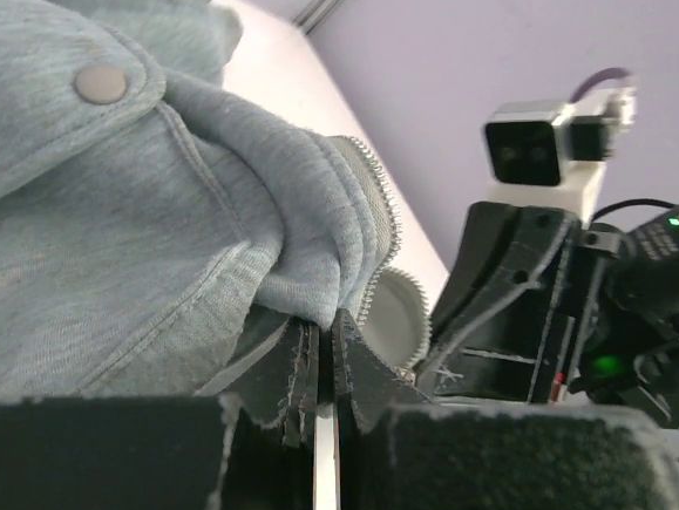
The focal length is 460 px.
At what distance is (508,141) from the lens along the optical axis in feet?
0.84

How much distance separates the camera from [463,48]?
742 mm

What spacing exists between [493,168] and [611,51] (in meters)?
0.52

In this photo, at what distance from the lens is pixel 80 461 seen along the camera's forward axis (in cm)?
3.0

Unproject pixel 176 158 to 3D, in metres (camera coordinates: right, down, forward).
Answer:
(-0.050, -0.030, 0.141)

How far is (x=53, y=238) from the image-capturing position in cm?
14.0

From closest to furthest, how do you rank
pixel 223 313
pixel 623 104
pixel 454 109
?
pixel 223 313 → pixel 623 104 → pixel 454 109

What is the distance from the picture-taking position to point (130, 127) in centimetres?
14.2

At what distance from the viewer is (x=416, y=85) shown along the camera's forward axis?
0.79 meters

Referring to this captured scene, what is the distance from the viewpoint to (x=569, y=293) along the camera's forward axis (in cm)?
23.8

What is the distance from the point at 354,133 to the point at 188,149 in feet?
2.13

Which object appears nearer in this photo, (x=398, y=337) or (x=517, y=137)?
(x=398, y=337)

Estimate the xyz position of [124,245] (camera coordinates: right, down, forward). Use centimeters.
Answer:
(-6.6, -0.3, 14.0)

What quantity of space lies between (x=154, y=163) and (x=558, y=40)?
708 millimetres

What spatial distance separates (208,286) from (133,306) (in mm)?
22

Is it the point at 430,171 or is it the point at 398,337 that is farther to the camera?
the point at 430,171

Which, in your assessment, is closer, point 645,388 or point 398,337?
point 398,337

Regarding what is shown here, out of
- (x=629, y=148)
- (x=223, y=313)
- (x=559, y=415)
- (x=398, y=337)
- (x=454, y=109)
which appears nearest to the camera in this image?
(x=559, y=415)

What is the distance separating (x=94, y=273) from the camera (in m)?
0.14

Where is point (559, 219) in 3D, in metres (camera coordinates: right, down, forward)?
(0.108, -0.017, 0.227)

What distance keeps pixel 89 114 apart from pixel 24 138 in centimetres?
1.9

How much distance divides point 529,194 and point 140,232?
8.22 inches

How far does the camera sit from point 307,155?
0.427 feet
